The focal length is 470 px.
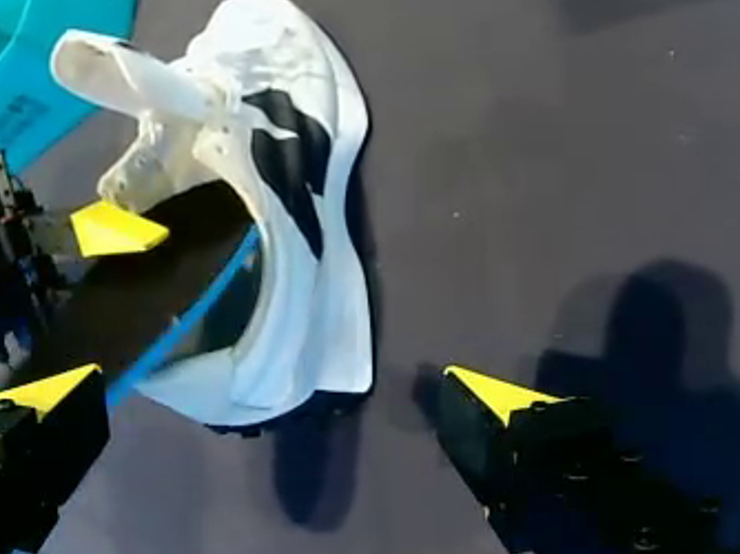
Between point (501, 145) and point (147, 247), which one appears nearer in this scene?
point (147, 247)

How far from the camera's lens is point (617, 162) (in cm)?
21.1

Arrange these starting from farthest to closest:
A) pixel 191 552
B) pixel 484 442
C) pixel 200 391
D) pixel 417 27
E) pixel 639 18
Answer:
pixel 191 552 > pixel 417 27 > pixel 639 18 > pixel 200 391 > pixel 484 442

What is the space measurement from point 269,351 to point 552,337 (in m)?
0.135

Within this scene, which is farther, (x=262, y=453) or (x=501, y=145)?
(x=262, y=453)

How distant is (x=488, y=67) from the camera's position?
24.7 cm

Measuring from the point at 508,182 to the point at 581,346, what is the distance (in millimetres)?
92

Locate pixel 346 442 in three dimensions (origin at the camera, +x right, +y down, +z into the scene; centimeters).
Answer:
(-1.0, 9.6, 25.8)

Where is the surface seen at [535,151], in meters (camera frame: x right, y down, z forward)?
(0.090, -0.062, 0.231)

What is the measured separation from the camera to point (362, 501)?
0.248 m

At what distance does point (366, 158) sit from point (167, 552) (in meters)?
0.338

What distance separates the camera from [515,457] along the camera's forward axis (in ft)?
0.248

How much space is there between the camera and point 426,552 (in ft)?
0.743

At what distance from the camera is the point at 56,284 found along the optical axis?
20.5 centimetres

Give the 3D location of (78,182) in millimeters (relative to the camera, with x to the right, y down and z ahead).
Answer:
(-319, -98, 434)

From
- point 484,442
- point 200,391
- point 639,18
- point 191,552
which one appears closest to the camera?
point 484,442

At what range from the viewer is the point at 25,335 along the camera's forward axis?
0.209 m

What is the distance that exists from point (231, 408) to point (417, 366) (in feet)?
0.331

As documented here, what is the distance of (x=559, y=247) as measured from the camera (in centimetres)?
22.2

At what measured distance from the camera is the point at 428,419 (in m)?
0.239

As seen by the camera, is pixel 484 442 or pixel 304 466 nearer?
pixel 484 442

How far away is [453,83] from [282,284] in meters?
0.156

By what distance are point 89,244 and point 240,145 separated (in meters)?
0.083
